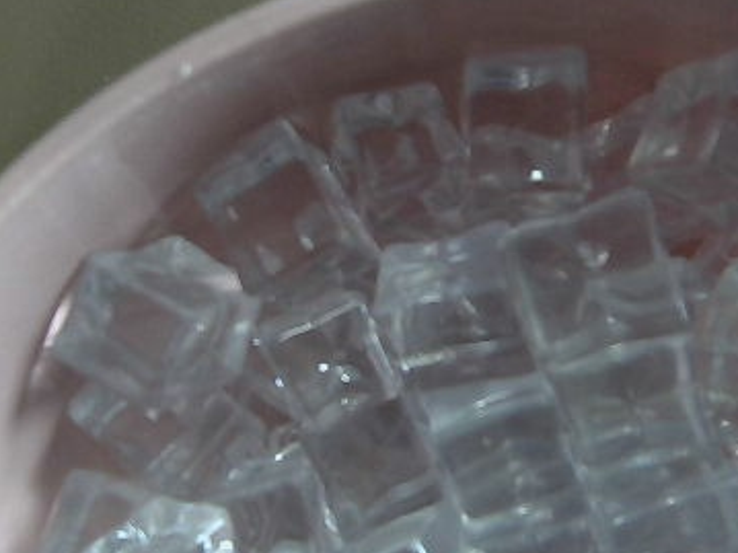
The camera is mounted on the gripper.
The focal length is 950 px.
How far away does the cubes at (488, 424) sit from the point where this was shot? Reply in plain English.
The cubes at (488, 424) lies at roughly 15.8 cm from the camera.

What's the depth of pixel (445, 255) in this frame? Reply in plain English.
Pixel (445, 255) is at a depth of 15.9 cm.

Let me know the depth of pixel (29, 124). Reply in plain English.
The depth of pixel (29, 124) is 20.7 cm.

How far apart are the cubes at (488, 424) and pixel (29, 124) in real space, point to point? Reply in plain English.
The cubes at (488, 424) and pixel (29, 124) are 11.9 cm apart.

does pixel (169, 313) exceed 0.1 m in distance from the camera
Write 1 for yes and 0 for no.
1

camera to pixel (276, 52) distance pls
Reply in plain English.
Looking through the camera, pixel (276, 52) is about 11.6 cm away.

